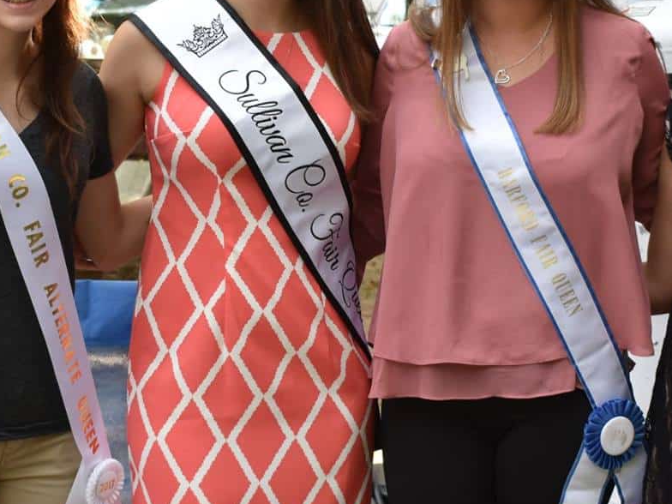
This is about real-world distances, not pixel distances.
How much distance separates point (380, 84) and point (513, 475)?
69cm

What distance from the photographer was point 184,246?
2881 millimetres

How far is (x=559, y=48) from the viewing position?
2.83 meters

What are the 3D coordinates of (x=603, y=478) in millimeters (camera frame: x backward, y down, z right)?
(-2766, 352, 416)

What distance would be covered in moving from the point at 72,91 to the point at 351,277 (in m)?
0.56

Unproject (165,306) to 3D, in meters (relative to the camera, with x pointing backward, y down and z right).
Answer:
(-2.89, 0.09, -0.28)

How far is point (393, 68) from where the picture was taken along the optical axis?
2950 millimetres

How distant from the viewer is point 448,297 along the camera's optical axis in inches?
109

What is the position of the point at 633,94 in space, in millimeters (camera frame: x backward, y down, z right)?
(-2830, -252, 476)

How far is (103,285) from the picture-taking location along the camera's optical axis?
3928 mm

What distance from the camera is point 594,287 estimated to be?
2.79 meters

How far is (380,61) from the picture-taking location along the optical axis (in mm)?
2988

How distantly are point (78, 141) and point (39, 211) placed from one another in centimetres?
15

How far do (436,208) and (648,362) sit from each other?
1.05 m

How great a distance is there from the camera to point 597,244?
2.80m

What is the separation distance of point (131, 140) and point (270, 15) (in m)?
0.32

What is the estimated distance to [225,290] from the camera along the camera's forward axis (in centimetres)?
285

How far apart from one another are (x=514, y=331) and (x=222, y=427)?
498mm
